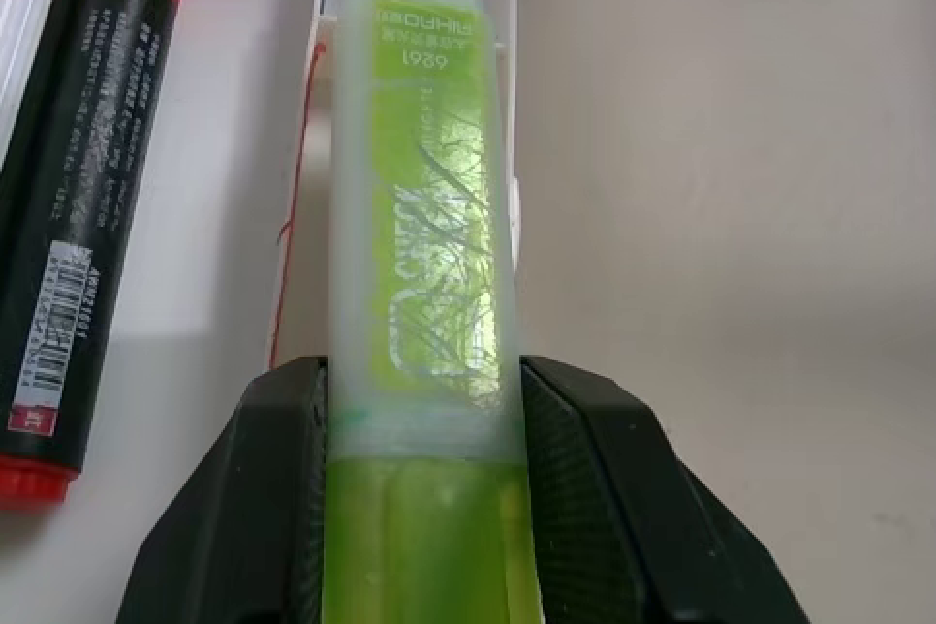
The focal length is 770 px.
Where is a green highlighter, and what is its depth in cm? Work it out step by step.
Location: (429, 421)
Edges: (332, 380), (520, 380)
Size in pixels = 520 - 332 = 188 px
Real size ~ 2.3 cm
Distance = focal length * real size / size in pixels = 770 * 2.3 / 188 = 9.4 cm
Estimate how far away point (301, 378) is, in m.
0.092
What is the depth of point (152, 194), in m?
0.134
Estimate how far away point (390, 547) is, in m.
0.086
